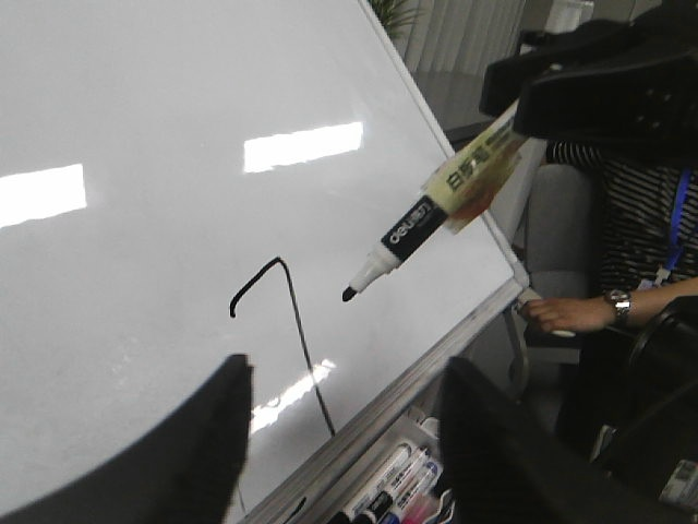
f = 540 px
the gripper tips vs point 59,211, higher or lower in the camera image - lower
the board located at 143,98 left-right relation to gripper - left
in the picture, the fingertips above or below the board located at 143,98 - below
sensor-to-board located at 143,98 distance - 33.4 cm
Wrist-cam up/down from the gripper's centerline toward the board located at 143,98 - up
